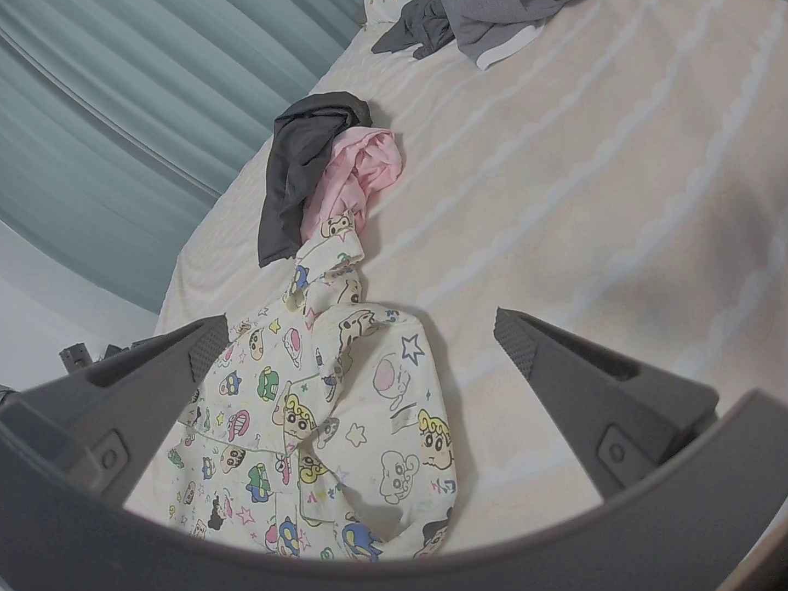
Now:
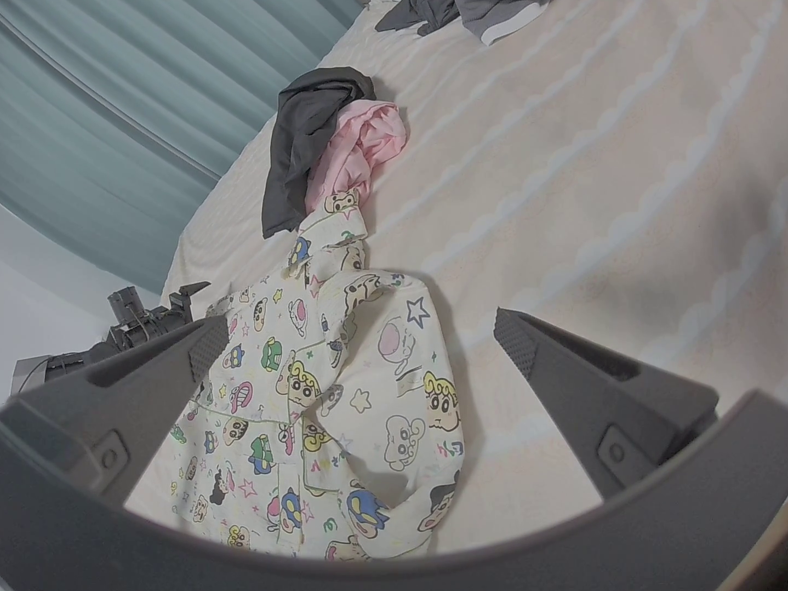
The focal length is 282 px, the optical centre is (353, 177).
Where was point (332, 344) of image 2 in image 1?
[326, 379]
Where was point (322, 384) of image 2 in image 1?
[317, 417]
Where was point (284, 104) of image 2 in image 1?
[280, 131]
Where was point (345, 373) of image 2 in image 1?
[340, 406]
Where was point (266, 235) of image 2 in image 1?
[262, 264]
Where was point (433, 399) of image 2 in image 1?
[427, 437]
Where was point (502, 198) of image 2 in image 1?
[498, 232]
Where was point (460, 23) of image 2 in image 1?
[455, 46]
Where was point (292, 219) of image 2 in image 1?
[287, 248]
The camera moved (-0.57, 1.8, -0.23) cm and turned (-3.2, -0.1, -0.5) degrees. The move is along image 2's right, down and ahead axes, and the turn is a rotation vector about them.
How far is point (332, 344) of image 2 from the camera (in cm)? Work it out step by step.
Match in image 1: (326, 379)
Lens distortion: too large to triangulate
Estimated depth ≈ 23.6 cm
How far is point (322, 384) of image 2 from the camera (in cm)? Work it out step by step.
Match in image 1: (317, 417)
Lens distortion: too large to triangulate
Estimated depth ≈ 23.8 cm
